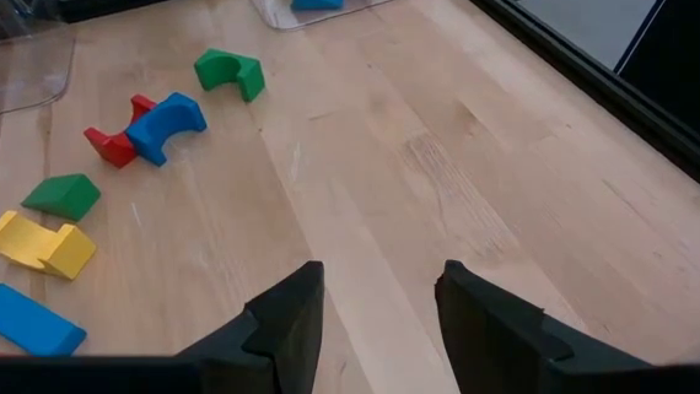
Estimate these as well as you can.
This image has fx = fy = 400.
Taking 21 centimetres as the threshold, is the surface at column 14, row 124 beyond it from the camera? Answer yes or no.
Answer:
yes
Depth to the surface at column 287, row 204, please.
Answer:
about 31.8 centimetres
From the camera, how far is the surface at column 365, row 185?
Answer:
about 32.5 centimetres
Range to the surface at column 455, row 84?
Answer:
about 39.9 centimetres
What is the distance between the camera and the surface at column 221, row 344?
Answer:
about 6.0 centimetres
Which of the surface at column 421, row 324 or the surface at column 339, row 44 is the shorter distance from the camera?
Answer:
the surface at column 421, row 324
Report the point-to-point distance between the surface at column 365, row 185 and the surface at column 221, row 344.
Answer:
about 26.9 centimetres
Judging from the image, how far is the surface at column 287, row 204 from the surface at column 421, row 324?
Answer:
about 13.8 centimetres
